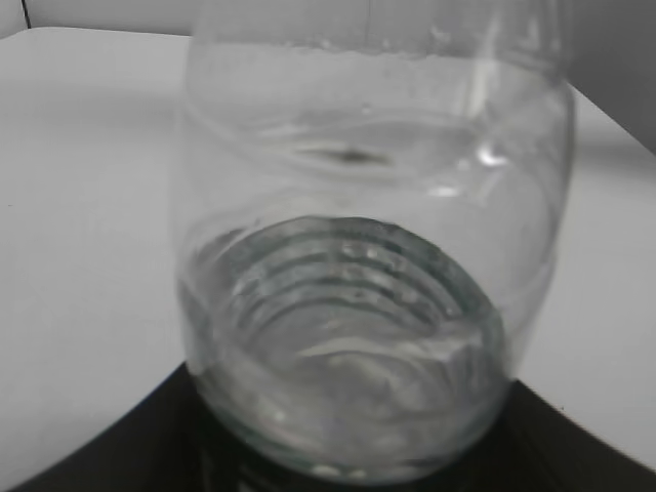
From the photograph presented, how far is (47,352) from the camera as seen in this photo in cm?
17.1

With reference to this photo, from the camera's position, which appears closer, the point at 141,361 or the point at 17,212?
the point at 141,361

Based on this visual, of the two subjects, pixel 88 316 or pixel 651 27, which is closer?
pixel 88 316

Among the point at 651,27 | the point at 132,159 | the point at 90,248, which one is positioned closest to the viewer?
the point at 90,248

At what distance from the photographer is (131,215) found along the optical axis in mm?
247

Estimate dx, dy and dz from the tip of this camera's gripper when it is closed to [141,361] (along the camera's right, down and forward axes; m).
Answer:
(-0.065, 0.009, 0.050)

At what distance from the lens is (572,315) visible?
20.1cm

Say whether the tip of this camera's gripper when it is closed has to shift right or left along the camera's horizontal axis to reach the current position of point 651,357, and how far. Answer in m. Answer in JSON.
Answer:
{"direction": "right", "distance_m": 0.114}

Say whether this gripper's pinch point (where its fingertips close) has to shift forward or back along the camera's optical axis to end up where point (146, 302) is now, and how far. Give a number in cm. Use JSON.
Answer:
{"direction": "forward", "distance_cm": 7.4}

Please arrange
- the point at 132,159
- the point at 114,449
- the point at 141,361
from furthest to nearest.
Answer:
the point at 132,159 > the point at 141,361 > the point at 114,449

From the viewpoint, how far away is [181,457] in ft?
0.280

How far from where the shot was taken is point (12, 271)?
8.14 inches

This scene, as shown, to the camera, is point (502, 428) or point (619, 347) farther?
point (619, 347)

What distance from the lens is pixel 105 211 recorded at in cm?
24.9

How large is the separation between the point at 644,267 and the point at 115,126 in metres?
0.317

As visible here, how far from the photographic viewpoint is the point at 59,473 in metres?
0.070

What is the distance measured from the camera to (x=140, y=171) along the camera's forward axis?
0.947 ft

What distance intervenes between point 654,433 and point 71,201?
0.261 m

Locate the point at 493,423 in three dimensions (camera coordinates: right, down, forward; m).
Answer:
(0.029, 0.034, 0.090)

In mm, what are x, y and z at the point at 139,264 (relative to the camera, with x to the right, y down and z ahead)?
(-80, 15, 214)

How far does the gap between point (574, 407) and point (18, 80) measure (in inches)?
17.81

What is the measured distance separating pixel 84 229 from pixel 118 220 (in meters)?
0.015

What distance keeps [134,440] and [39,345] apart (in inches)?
4.64

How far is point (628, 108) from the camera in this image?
518 mm

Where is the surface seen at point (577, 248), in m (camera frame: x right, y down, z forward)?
(0.119, 0.009, 0.242)

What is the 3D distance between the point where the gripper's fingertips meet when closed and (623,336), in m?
0.130
